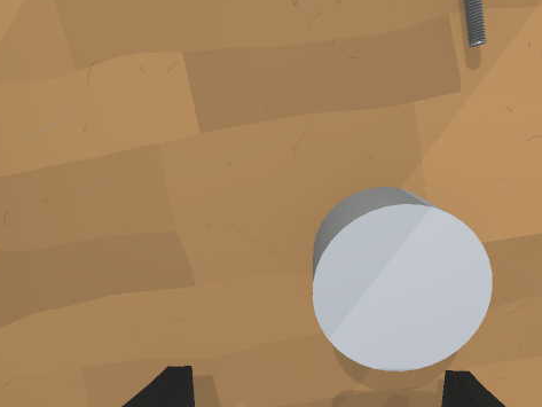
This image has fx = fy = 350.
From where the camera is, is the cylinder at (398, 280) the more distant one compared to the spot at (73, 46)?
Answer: Nope
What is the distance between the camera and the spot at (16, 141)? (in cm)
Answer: 9.9 cm
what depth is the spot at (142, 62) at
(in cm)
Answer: 9.1 cm
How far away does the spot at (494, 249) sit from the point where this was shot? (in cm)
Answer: 8.8 cm
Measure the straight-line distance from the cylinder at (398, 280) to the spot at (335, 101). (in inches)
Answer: 1.8 in
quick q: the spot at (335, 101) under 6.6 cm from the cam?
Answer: Nope
